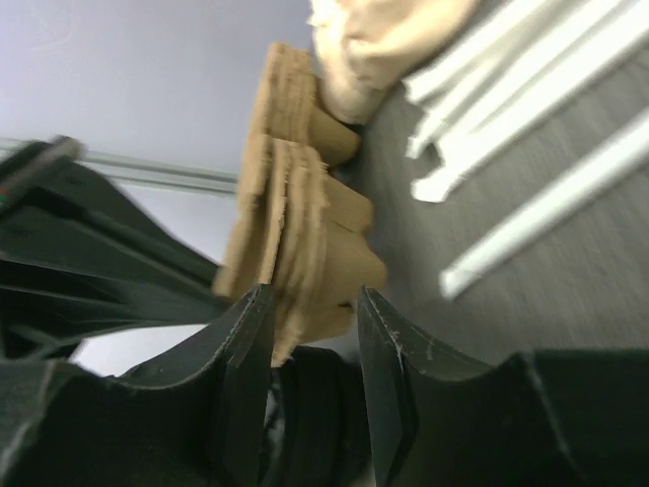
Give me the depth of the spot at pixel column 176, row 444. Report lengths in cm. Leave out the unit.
5.6
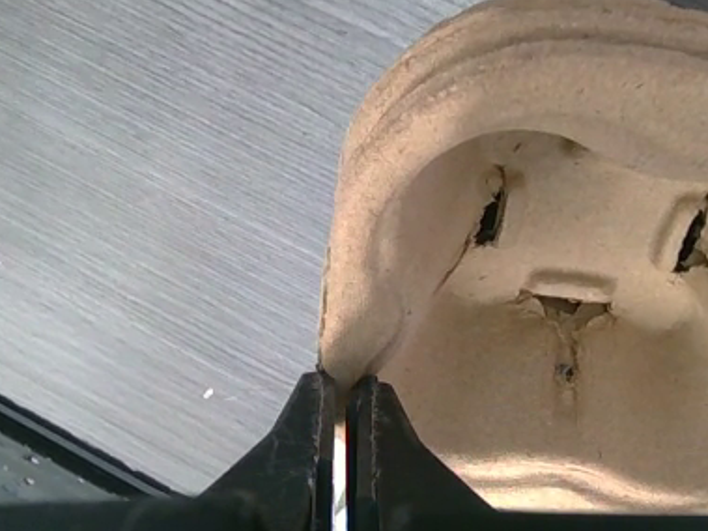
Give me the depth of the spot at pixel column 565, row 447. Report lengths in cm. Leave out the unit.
15.3
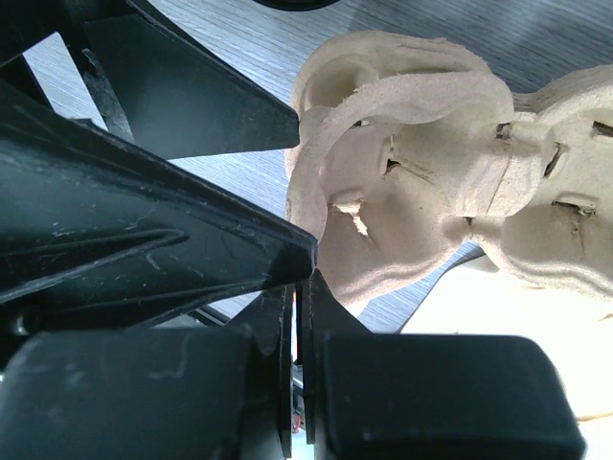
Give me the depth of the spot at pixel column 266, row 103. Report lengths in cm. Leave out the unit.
14.8
